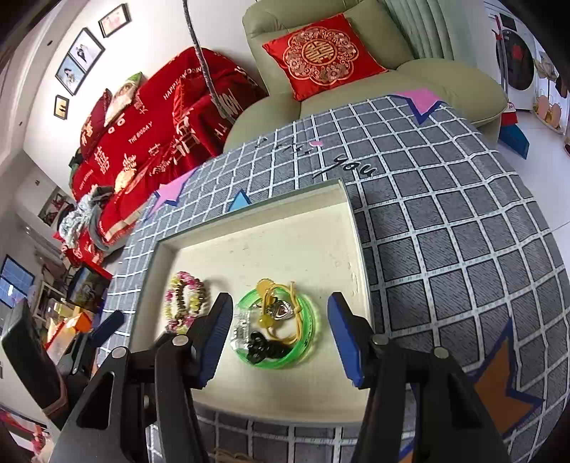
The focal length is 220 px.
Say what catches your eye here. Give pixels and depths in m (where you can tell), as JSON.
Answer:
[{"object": "silver charm", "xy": [281, 309], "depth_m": 0.185}, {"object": "pink-yellow spiral hair tie", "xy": [170, 302]}, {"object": "black clip", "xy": [260, 347], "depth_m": 0.160}, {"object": "checked grey tablecloth", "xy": [445, 231], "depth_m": 0.160}, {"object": "cream tray", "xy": [285, 249], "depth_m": 0.230}]

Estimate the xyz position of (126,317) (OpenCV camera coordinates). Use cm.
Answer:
(-27.9, 13.5, 31.2)

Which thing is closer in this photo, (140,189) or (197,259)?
(197,259)

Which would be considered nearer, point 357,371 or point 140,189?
point 357,371

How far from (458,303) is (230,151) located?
47.9 centimetres

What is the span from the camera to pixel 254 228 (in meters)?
0.268

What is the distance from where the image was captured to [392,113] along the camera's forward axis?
0.923ft

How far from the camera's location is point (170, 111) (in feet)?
3.876

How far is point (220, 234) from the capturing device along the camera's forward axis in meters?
0.287

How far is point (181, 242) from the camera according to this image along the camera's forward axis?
310mm

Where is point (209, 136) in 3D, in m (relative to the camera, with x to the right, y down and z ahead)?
(-0.275, -0.421, 0.764)

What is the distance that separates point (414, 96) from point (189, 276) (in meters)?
0.470

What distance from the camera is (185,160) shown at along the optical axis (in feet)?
2.758

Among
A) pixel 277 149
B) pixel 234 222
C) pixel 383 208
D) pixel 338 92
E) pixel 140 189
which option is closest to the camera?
pixel 383 208

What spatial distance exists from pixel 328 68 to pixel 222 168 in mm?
647

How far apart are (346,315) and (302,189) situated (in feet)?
0.505

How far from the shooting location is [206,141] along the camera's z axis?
0.774 m

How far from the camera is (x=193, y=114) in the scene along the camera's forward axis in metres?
0.705
